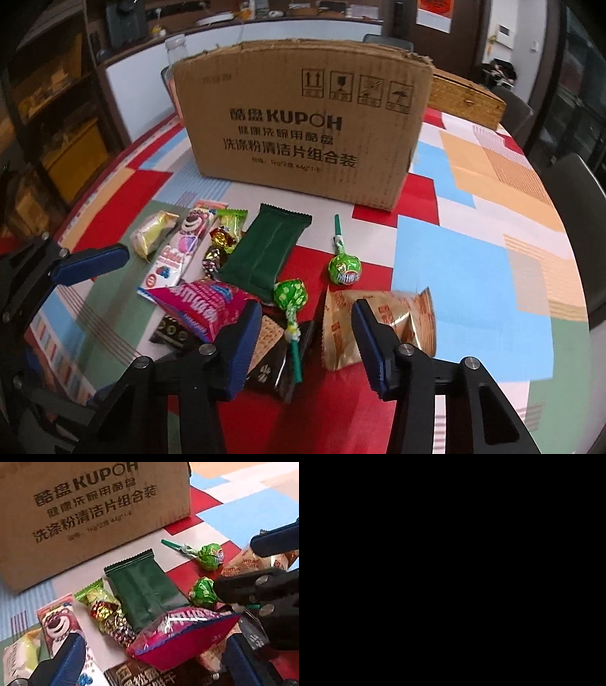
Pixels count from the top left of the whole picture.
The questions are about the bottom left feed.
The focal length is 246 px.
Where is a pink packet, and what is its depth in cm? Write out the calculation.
Pixel: (182, 637)
Edges: (139, 660), (218, 612)
Size in the image = √((218 − 139)² + (660 − 612)²) = 92 px
True size ≈ 4.7 cm
Depth = focal length × true size ÷ size in the image = 246 × 4.7 ÷ 92 = 12.6 cm
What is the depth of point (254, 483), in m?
0.355
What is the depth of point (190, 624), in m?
0.118
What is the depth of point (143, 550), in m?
0.267
